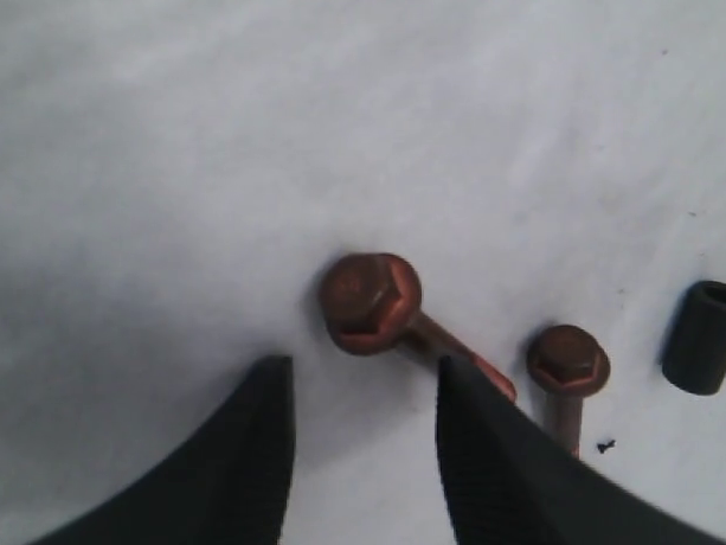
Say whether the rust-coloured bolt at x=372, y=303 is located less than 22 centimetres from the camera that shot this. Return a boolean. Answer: True
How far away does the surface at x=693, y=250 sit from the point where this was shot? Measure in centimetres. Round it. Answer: Approximately 17 centimetres.
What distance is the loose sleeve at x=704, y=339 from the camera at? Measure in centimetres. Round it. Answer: Approximately 18 centimetres.
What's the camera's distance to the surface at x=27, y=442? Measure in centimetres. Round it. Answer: Approximately 10 centimetres.
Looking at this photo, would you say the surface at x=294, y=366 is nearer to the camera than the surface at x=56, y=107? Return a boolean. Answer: False
